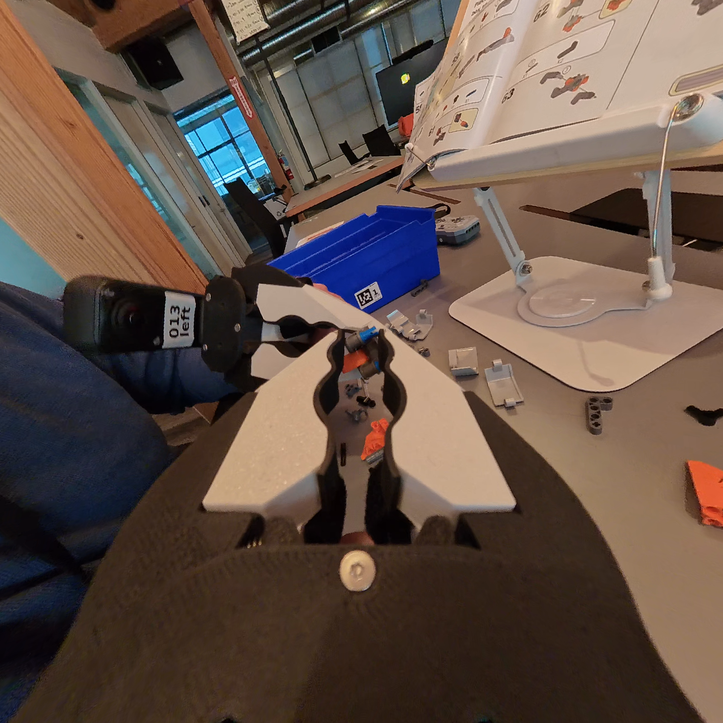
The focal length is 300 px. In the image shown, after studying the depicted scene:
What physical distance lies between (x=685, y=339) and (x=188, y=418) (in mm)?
2143

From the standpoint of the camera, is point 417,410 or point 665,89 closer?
point 417,410

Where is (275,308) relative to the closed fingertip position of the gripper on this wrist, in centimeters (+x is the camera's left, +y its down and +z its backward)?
(5.9, -2.1, -5.4)

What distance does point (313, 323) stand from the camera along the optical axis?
19.0 centimetres

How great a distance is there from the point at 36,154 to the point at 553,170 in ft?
2.46

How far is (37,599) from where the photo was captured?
19.2 centimetres

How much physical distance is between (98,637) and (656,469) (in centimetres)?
27.1

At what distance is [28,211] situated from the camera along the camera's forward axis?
53.2 centimetres

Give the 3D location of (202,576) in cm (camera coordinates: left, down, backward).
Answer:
(2.5, 3.4, -4.9)

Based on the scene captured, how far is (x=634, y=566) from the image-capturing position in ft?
0.54

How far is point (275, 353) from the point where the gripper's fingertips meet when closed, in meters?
0.08

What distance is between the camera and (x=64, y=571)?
0.21m

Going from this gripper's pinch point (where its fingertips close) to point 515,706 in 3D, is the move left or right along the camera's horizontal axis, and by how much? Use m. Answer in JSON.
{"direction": "right", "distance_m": 0.018}

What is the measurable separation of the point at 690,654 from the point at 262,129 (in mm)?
5256

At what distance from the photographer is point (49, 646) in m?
0.19

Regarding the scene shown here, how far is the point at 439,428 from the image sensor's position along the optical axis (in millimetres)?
81

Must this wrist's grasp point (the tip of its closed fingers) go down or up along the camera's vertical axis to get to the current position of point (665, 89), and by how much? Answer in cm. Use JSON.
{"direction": "up", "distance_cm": 13.1}

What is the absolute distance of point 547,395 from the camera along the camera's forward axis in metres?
0.26

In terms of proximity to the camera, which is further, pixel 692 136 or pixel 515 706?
pixel 692 136

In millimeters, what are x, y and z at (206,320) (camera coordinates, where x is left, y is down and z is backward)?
(122, -32, -240)

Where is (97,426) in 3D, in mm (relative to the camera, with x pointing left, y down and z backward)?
(239, 59, -275)

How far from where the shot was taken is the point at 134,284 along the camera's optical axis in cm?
18.5

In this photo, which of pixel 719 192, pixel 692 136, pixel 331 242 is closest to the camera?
pixel 692 136

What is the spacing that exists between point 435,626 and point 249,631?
2.7 centimetres

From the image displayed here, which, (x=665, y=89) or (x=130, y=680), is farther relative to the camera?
(x=665, y=89)

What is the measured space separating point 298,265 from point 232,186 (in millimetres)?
1857

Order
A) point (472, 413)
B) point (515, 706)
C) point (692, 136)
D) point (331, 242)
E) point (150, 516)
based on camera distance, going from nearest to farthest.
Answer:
point (515, 706) < point (150, 516) < point (472, 413) < point (692, 136) < point (331, 242)
